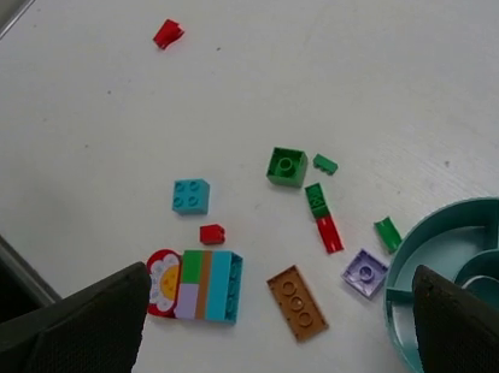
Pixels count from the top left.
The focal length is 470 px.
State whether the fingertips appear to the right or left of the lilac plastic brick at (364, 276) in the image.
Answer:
left
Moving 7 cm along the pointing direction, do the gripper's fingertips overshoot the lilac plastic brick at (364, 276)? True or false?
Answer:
False.
